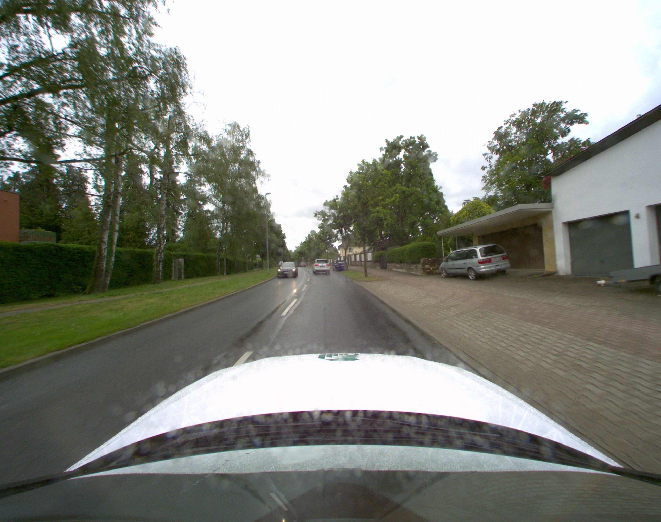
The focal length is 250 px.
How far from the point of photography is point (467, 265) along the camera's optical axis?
43.7 feet

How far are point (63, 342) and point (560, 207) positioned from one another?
53.7 feet

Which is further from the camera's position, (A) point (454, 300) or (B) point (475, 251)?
(B) point (475, 251)

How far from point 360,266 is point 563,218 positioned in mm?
25575

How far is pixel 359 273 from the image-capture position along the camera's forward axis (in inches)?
894

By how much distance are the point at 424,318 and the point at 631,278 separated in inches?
246

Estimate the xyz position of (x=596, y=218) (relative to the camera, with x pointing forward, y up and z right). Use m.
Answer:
(9.56, 1.55, 10.11)

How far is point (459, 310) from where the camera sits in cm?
644

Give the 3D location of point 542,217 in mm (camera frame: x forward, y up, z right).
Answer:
(11590, 1932, 9700)

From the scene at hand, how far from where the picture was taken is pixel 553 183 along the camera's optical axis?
11.0 meters

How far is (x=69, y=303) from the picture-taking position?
29.0ft

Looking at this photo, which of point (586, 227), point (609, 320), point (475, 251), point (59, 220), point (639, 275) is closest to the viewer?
point (609, 320)

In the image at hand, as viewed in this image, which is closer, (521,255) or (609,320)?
(609,320)

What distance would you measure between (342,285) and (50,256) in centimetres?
1508

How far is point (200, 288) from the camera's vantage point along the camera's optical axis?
505 inches

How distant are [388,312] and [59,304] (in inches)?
447

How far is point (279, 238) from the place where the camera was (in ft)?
168

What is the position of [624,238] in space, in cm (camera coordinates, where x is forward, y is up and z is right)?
(866, 73, 1014)

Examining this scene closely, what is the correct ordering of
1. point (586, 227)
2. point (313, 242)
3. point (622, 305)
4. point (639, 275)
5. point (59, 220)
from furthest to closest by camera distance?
point (313, 242), point (59, 220), point (586, 227), point (639, 275), point (622, 305)

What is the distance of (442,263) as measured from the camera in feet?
52.4

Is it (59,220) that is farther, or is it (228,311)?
(59,220)

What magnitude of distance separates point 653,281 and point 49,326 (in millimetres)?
14217

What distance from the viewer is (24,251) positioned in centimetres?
1143
